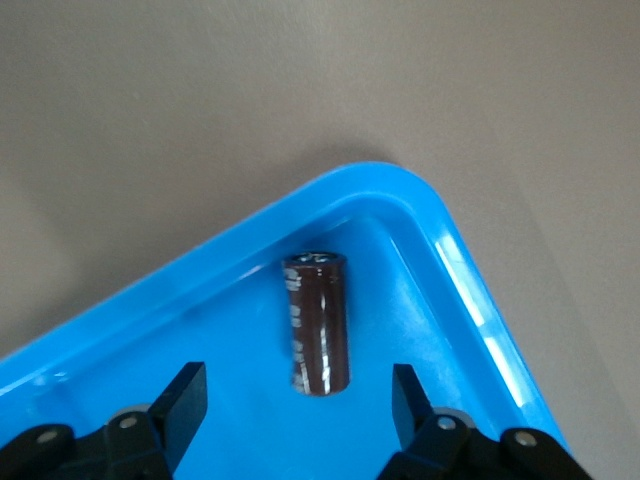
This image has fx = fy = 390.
Q: Not the length, the width: how wide is the dark brown capacitor in metres? Answer in JSON.
A: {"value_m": 0.023}
Q: real length of the dark brown capacitor in metres? Answer in JSON.
A: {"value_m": 0.065}
